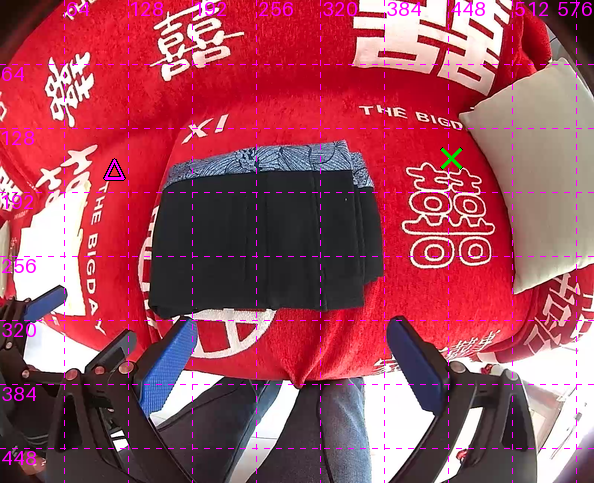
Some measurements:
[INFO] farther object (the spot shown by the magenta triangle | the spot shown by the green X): spot shown by the magenta triangle
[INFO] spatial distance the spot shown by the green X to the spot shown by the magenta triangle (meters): 0.680
